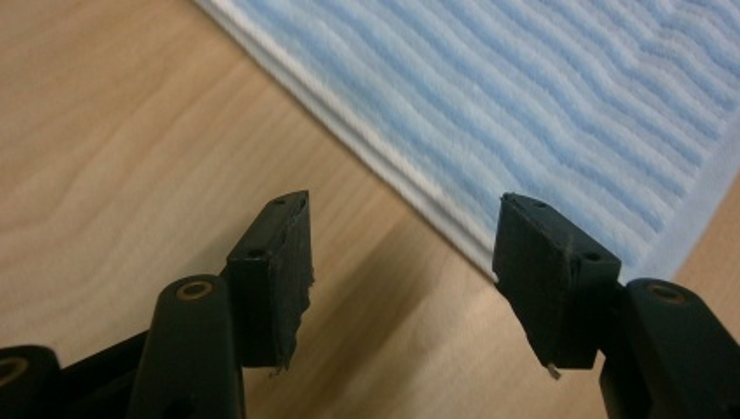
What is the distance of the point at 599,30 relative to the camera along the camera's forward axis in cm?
17.3

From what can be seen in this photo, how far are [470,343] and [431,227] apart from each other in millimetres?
42

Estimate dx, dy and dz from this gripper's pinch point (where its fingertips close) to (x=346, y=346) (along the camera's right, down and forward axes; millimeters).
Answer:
(-18, 38, 13)

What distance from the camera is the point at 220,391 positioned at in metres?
0.049

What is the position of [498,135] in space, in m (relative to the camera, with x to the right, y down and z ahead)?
(0.052, -0.030, 0.153)

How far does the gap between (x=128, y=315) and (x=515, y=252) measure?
0.388ft

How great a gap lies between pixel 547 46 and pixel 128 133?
0.174m

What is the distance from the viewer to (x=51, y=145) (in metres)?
0.130

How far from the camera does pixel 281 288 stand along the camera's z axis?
2.99 inches

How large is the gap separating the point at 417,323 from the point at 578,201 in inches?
3.19

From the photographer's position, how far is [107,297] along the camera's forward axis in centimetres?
12.1

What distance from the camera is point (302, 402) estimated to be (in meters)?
0.120

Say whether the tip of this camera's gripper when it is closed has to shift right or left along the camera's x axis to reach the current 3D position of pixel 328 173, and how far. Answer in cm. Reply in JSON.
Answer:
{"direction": "left", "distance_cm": 2.5}

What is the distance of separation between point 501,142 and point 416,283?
67mm

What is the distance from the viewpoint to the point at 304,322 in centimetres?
12.7

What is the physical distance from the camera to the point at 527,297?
3.34 inches

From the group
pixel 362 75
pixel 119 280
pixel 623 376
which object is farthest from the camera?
pixel 362 75

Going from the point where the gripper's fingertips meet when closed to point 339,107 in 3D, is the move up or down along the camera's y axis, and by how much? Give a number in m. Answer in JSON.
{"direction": "up", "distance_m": 0.047}

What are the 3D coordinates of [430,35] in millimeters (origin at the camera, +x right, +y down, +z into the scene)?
(25, -74, 160)

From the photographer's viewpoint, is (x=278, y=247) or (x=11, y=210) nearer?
(x=278, y=247)

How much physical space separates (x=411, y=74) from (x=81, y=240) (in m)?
0.133

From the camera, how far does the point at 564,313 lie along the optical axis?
0.073 meters

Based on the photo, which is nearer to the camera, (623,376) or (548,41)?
(623,376)

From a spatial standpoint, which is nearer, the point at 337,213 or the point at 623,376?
the point at 623,376

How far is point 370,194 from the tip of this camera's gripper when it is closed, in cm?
3.1

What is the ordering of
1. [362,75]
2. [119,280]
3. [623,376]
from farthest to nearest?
[362,75]
[119,280]
[623,376]

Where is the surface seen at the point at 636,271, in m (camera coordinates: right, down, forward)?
(0.103, 0.024, 0.145)
